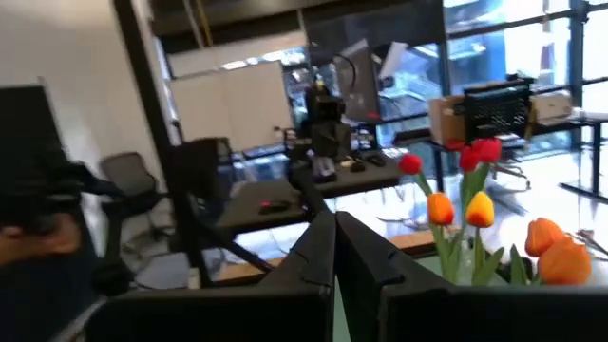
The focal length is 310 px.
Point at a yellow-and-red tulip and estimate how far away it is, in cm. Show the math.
Location: (480, 210)
Edge pixels: (480, 191), (480, 227)
Span in pixels = 227 - 191 = 36 px
Real span: about 4.7 cm
Distance from the camera = focal length * real span / span in pixels = 310 * 4.7 / 36 = 40.5 cm
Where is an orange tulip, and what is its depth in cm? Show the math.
Location: (545, 233)
Edge pixels: (525, 246), (555, 224)
Span in pixels = sqrt((555 - 525)^2 + (246 - 224)^2) = 37 px
Real span: about 3.6 cm
Distance from the camera = focal length * real span / span in pixels = 310 * 3.6 / 37 = 30.2 cm
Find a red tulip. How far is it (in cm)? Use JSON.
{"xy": [410, 164], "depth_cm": 66.9}
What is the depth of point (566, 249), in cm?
26.1
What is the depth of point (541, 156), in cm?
361.0
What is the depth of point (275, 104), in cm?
336.6
